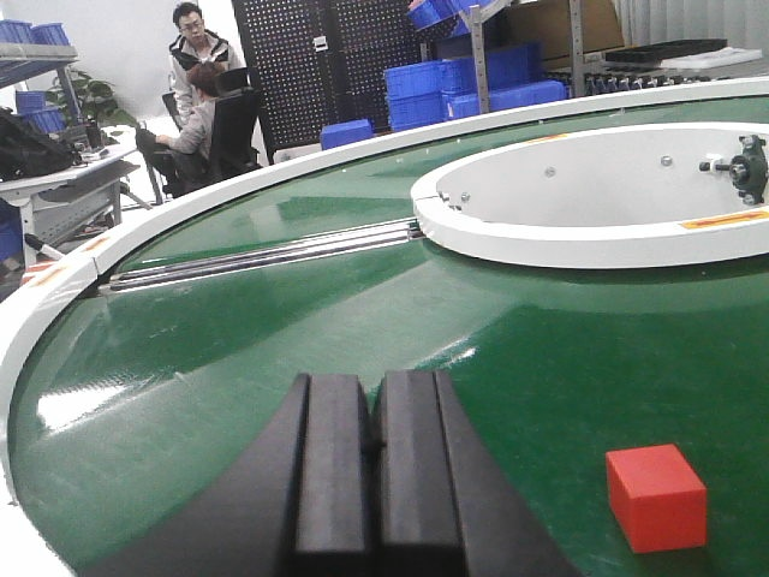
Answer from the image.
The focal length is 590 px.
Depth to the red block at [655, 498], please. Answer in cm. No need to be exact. Along the camera's viewing axis, the red block at [655, 498] is 28 cm out.
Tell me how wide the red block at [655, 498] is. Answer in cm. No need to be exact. Measured across, the red block at [655, 498] comes to 5 cm.
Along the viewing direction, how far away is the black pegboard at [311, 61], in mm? The range from the camera to the black pegboard at [311, 61] is 4456 mm.
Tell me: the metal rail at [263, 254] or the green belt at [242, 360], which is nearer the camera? Of the metal rail at [263, 254] and the green belt at [242, 360], nearest the camera position is the green belt.
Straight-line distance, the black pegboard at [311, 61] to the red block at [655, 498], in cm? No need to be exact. The straight-line distance between the black pegboard at [311, 61] and the red block at [655, 498] is 451 cm.
